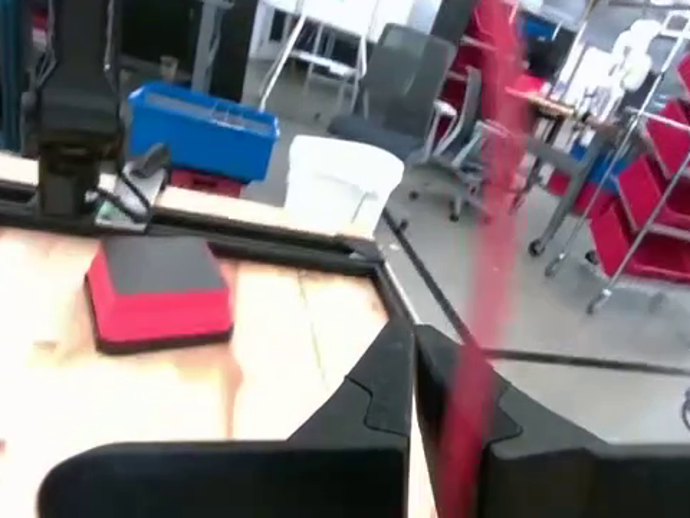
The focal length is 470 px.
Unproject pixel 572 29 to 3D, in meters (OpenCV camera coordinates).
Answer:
(2.269, -2.283, 4.489)

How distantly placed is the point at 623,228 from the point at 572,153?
32.82 inches

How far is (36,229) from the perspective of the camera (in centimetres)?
50.1

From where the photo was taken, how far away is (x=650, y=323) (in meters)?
2.755

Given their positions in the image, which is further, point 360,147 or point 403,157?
point 403,157

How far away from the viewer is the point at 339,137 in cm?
250.0

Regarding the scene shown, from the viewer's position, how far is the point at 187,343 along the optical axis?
0.412 meters

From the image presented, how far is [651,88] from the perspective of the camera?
2655 mm

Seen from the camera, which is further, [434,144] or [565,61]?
[565,61]

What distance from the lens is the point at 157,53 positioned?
281.9 cm

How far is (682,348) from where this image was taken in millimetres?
2544

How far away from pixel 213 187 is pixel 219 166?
0.298 ft

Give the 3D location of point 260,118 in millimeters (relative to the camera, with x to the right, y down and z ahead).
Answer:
(-357, -600, 2012)

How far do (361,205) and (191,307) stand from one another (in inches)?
50.28

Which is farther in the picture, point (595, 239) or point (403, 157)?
point (595, 239)

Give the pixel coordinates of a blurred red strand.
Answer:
(495, 171)

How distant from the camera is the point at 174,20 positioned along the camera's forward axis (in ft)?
8.906

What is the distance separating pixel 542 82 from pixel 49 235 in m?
4.146
